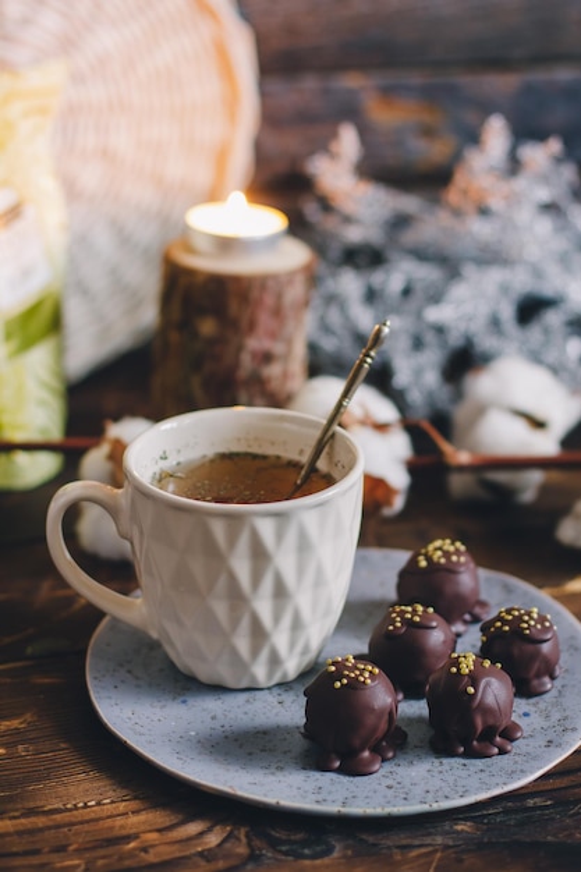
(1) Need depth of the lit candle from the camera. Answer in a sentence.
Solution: The camera sees the lit candle at a depth of 0.705m.
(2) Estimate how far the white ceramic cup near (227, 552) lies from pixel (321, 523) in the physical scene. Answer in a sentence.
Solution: The vector from pixel (321, 523) to the white ceramic cup near (227, 552) has a length of 0.032m.
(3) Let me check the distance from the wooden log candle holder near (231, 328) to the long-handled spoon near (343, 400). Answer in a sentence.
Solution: The straight-line distance between the wooden log candle holder near (231, 328) and the long-handled spoon near (343, 400) is 0.159m.
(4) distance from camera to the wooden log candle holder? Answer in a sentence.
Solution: The z-distance from the camera to the wooden log candle holder is 0.701m.
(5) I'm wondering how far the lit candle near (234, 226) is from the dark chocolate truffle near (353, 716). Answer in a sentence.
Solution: The distance separating the dark chocolate truffle near (353, 716) and the lit candle near (234, 226) is roughly 0.277m.
